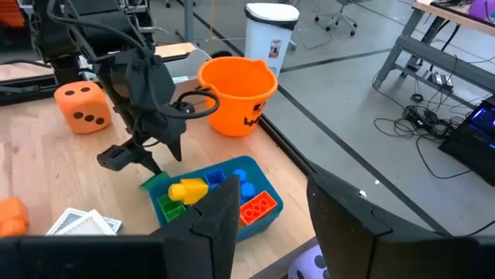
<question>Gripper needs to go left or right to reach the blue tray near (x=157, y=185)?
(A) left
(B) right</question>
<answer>A</answer>
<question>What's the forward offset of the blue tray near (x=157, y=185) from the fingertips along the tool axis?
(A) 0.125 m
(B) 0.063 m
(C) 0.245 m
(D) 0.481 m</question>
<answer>C</answer>
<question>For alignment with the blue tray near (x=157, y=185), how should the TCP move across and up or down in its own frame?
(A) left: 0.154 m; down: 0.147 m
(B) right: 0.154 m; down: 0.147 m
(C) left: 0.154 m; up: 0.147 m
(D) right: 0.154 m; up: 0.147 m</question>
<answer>A</answer>
